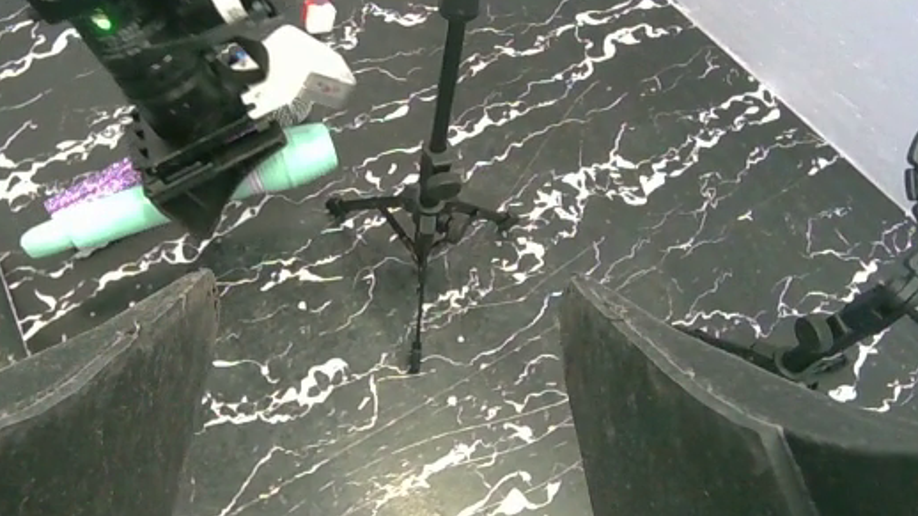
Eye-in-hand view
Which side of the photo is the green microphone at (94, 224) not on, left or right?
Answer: right
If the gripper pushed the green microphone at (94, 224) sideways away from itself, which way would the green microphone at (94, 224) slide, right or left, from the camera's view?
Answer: left
